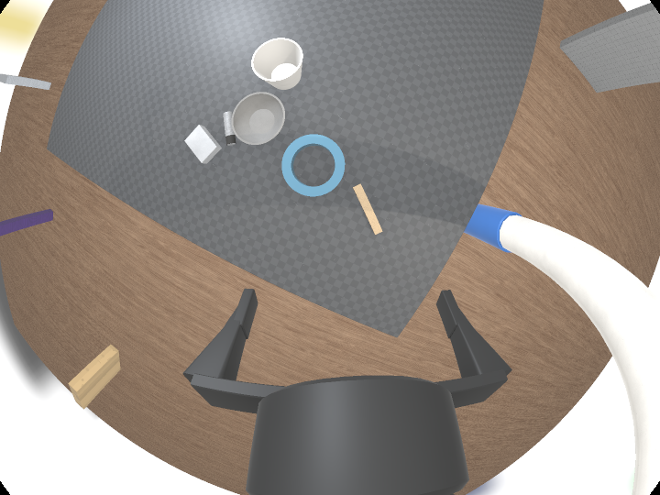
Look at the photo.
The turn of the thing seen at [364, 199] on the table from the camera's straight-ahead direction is 30 degrees.
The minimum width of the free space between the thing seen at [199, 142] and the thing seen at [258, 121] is 0.046 meters.
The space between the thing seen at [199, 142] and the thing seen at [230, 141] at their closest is 0.015 meters.
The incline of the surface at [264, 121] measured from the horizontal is 0 degrees.
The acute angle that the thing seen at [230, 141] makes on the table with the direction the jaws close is 81 degrees.
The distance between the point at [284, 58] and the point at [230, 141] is 0.187 meters.
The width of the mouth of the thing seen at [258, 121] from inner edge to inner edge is 0.092 meters.
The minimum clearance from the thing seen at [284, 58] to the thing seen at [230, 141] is 0.088 meters.
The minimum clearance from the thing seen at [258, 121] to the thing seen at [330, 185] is 0.028 meters.
